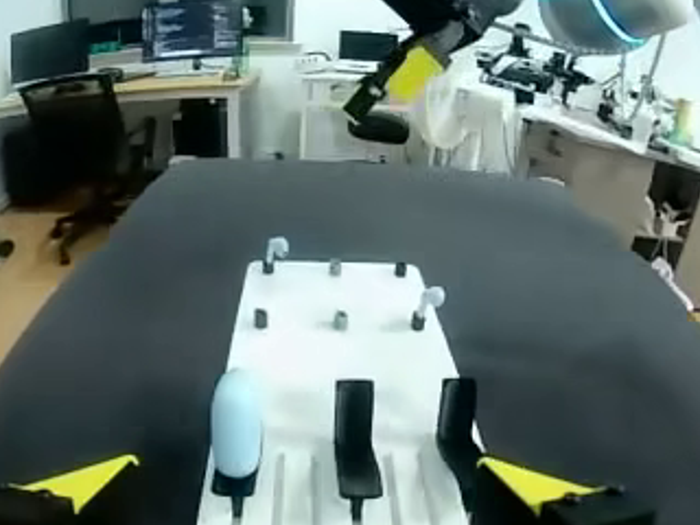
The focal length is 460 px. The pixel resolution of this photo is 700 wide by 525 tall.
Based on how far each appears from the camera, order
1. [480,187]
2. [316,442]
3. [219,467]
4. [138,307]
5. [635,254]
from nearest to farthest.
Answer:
1. [219,467]
2. [316,442]
3. [138,307]
4. [635,254]
5. [480,187]

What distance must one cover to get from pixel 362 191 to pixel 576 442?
44.8 centimetres

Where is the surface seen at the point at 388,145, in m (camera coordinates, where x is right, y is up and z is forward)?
(0.196, 0.583, 2.242)

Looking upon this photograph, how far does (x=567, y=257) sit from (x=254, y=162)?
0.494 metres

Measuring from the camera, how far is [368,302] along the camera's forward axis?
0.377m

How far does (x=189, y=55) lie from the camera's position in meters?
2.137

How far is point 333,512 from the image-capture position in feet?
0.666

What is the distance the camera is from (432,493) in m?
0.218

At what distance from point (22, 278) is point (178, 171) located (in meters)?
1.571

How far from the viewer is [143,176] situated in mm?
1836

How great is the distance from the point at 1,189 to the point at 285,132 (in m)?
1.811

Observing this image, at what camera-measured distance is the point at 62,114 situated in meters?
1.533

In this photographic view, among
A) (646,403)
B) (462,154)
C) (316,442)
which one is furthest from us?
(462,154)

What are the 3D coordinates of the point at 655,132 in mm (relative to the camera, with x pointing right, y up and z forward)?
(1237, 540, 1508)

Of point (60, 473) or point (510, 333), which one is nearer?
point (60, 473)

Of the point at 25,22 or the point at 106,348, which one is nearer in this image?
the point at 106,348

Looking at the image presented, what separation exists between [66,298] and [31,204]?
2.733 metres

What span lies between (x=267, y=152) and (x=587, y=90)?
1932 mm

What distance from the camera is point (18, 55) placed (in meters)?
1.914

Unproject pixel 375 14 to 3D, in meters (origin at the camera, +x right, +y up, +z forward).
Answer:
(0.177, 1.472, 2.448)

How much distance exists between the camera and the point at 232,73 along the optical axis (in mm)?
2136

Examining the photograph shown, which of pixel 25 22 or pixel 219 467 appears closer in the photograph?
pixel 219 467

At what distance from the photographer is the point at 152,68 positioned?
2209mm
